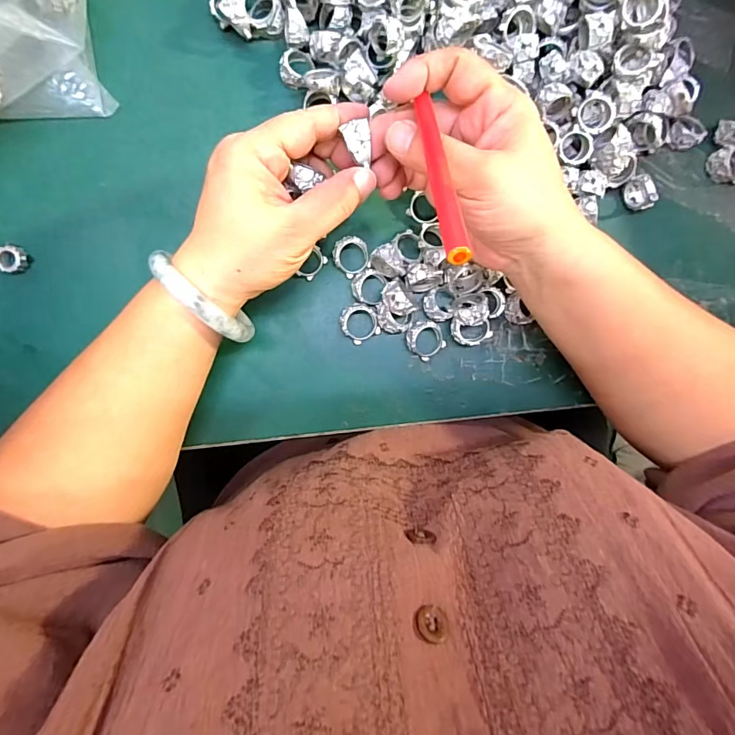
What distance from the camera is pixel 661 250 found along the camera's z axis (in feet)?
1.055

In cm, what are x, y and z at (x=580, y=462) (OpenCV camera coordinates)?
(10.4, 4.5, 22.8)

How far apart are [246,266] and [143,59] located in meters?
0.198

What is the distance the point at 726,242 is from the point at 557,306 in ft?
0.598

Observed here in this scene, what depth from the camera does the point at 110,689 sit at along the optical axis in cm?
17.3

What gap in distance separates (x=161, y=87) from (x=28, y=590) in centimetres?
30.0

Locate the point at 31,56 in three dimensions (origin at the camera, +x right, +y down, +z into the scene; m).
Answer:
(-0.215, -0.199, 0.262)

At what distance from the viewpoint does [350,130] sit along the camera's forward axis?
8.47 inches

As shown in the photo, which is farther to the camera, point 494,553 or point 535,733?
point 494,553

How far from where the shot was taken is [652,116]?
29.2cm

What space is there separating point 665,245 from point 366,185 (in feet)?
0.781

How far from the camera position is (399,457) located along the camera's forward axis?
277 millimetres

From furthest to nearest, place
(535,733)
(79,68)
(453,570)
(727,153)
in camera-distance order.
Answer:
(727,153) > (79,68) > (453,570) > (535,733)

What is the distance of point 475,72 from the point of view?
203mm

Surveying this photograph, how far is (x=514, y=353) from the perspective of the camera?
31.3 cm

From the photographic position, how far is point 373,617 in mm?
180

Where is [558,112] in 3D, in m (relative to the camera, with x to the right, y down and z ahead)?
(0.128, -0.173, 0.288)

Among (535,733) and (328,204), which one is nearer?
(535,733)

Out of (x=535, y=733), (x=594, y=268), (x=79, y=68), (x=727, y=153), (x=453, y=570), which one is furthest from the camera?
(x=727, y=153)

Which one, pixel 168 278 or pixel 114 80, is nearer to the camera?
pixel 168 278

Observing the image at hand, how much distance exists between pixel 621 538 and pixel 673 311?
12.9cm

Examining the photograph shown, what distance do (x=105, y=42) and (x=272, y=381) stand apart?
10.06 inches

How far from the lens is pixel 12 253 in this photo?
10.72 inches
